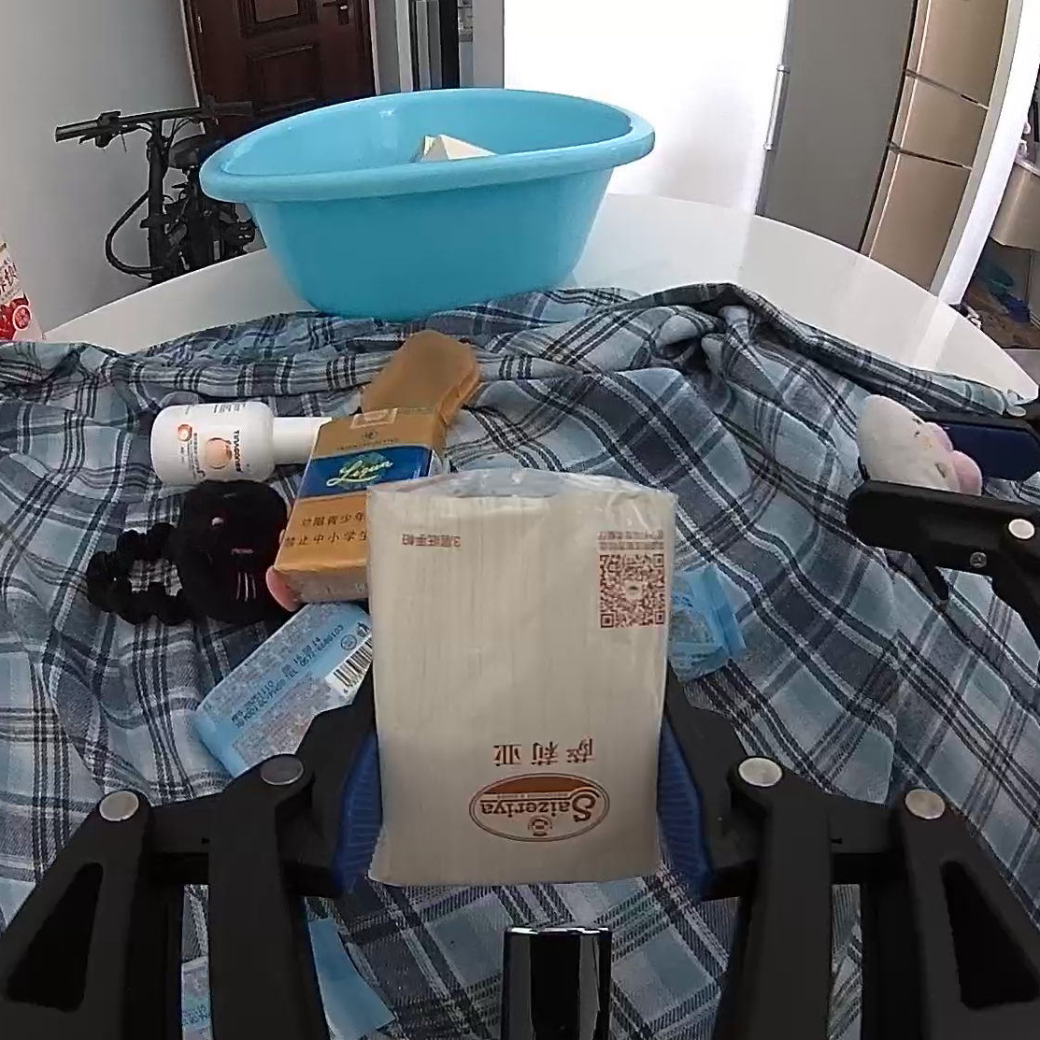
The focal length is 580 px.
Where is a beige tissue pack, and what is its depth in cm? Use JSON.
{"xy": [519, 591], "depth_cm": 9.1}
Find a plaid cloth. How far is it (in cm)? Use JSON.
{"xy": [685, 379], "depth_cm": 26.8}
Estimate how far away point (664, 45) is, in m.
1.206
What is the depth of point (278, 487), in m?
0.261
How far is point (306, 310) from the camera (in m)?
0.366
